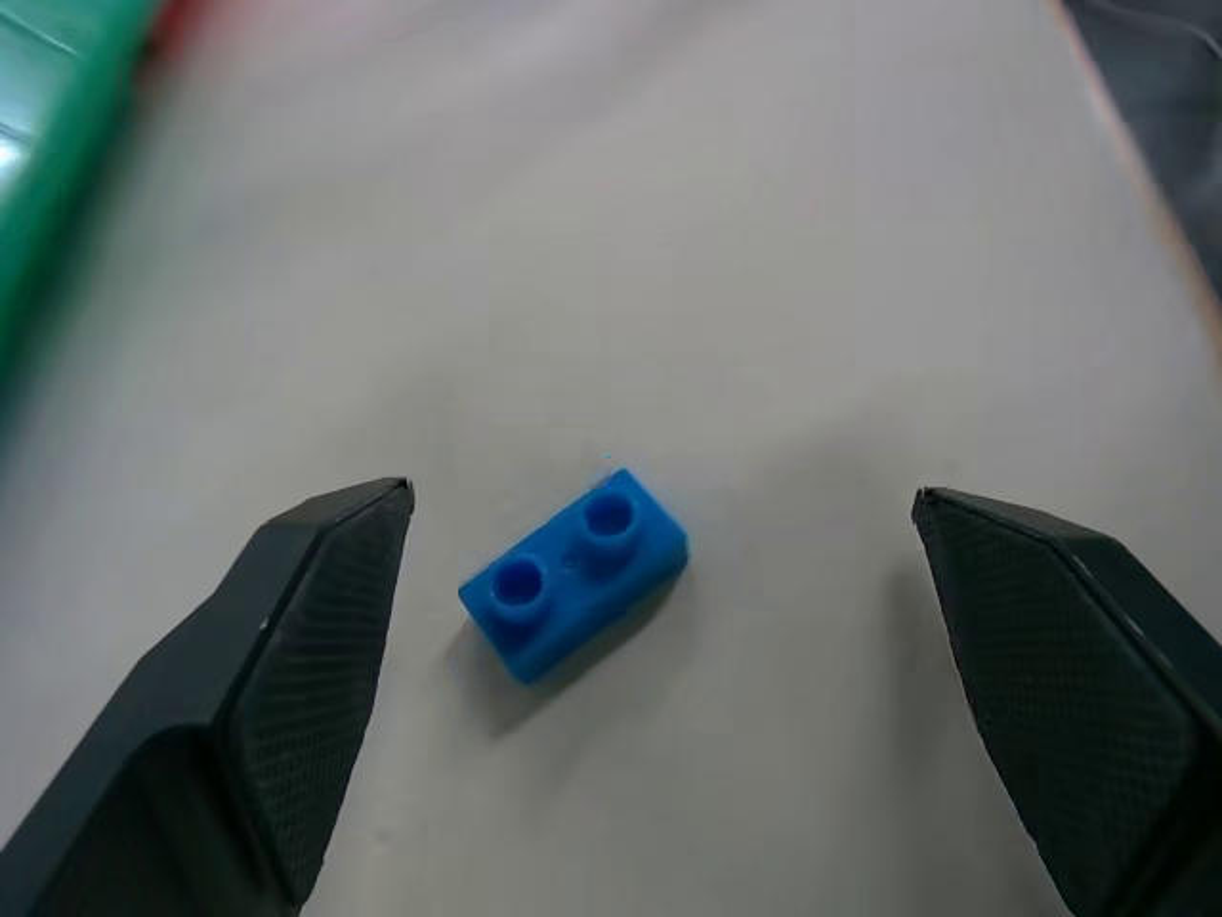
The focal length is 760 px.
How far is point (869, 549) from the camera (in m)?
0.104
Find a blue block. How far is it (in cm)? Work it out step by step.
Pixel: (613, 545)
Edges: (491, 639), (661, 510)
Apparent size = √((661 − 491)² + (639 − 510)²) = 213 px
Real size ≈ 3.0 cm
Distance from the camera = focal length × real size / apparent size = 760 × 3.0 / 213 = 10.7 cm
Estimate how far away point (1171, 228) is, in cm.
12.1
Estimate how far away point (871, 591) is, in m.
0.101
